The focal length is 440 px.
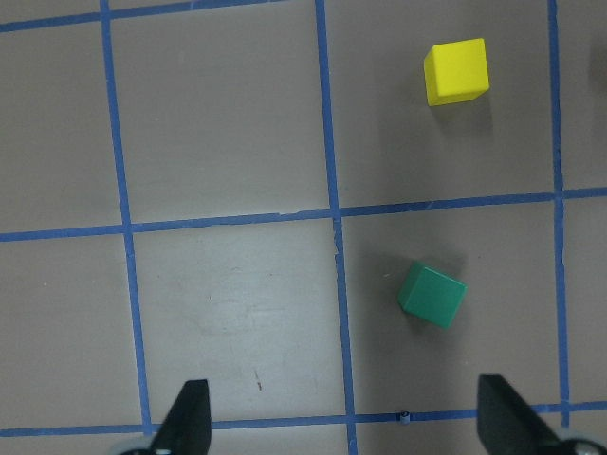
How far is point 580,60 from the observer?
18.19 inches

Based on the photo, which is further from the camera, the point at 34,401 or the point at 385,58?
the point at 34,401

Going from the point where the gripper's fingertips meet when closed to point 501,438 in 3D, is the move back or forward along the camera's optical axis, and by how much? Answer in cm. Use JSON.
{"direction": "back", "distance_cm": 3.3}

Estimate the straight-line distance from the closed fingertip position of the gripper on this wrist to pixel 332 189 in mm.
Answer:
343

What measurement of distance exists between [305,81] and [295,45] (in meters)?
0.039

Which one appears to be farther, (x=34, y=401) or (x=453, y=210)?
(x=34, y=401)

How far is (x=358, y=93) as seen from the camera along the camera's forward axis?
47.8cm

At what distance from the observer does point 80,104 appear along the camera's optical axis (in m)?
0.496

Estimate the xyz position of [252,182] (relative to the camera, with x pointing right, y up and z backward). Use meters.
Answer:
(-0.059, 0.052, -0.492)

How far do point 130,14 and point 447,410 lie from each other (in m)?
0.568

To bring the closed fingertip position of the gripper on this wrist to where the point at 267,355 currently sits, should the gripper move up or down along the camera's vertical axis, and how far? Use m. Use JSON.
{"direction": "down", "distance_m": 0.089}

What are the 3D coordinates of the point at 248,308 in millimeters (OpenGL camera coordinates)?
(-66, -91, -503)

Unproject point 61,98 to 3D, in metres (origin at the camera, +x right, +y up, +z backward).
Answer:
(-0.277, 0.148, -0.496)

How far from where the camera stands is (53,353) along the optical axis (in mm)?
521

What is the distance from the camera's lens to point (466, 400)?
1.631 feet

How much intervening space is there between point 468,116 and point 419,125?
0.171 feet

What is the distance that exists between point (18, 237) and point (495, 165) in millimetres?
547

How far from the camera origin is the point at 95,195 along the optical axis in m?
0.503

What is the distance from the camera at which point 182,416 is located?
0.396 feet

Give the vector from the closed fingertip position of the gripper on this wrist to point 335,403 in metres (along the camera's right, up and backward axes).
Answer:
(0.021, -0.143, -0.346)

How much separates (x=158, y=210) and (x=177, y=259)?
0.059 metres

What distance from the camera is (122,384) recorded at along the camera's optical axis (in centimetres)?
51.9

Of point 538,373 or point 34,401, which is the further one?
point 34,401

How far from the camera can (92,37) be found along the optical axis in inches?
19.25

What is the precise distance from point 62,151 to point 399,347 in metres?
0.444
